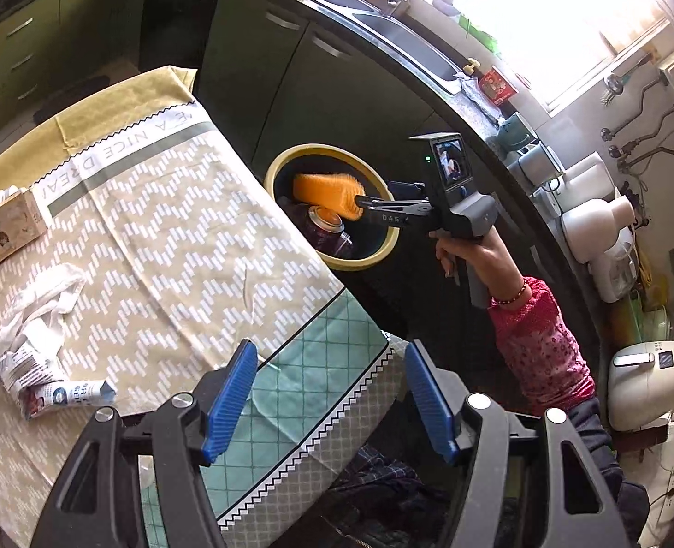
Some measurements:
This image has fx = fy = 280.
Input: Tell me how far into the scene the surface at (x=166, y=132) sits, measured from the camera.
Output: About 28.4 cm.
Input: Locate a pink sleeve with one point.
Output: (x=539, y=342)
Input: Which object lies further away from the lens, the surface at (x=405, y=443) or the surface at (x=542, y=207)?
Output: The surface at (x=405, y=443).
